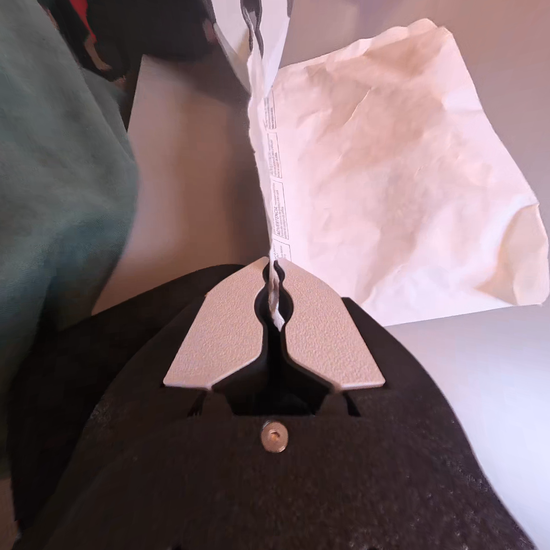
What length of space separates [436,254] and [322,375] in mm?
115

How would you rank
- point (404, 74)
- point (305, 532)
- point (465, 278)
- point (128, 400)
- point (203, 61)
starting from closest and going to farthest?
point (305, 532)
point (128, 400)
point (465, 278)
point (404, 74)
point (203, 61)

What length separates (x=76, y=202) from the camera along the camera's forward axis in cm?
15.1

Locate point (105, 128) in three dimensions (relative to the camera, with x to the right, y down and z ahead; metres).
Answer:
(-0.131, -0.113, 0.178)

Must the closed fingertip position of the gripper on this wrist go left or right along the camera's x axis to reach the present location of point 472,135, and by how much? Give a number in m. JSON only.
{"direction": "right", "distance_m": 0.128}

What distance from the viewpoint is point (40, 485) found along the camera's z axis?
123mm

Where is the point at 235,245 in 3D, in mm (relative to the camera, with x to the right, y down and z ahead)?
(-31, -23, 180)

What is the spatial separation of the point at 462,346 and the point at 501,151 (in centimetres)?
12.7

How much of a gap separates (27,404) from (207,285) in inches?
4.85

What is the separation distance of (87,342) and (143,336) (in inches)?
1.42

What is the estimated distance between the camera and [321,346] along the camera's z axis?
0.245ft

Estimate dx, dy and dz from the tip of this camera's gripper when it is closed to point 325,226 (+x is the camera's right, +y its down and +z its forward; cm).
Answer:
(3.7, -2.7, 2.4)

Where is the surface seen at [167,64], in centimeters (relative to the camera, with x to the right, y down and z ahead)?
(-11.5, -22.4, 24.6)

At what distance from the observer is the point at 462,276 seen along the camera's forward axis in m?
0.13

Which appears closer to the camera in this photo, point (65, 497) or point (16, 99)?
point (65, 497)

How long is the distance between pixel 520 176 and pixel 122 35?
386mm

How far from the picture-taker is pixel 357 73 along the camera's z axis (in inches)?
7.96

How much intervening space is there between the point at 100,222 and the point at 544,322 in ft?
1.01

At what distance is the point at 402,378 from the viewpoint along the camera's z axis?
0.214 feet

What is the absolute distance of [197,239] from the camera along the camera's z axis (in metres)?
0.18

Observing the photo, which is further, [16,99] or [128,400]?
[16,99]

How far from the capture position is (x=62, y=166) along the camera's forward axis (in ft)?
0.49

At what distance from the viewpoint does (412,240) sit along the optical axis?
0.477 feet

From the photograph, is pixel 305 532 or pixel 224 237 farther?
pixel 224 237

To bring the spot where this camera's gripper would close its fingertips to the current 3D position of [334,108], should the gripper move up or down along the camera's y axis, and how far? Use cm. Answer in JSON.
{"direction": "up", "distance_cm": 13.5}

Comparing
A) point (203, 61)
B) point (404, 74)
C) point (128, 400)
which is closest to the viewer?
point (128, 400)

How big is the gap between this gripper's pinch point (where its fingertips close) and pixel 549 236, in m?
0.20
